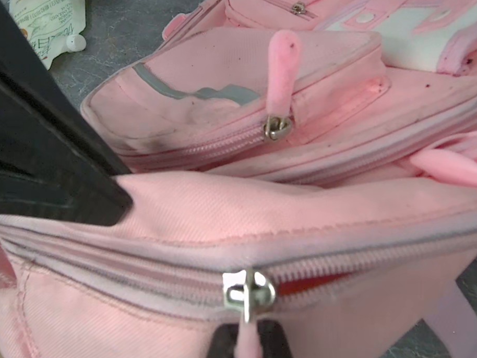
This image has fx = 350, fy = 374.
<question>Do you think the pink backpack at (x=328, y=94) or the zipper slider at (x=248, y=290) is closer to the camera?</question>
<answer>The zipper slider, I think.</answer>
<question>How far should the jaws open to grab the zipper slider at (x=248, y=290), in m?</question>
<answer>0.012 m</answer>
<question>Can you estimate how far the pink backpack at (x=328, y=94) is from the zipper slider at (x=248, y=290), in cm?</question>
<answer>Approximately 9.5 cm.</answer>
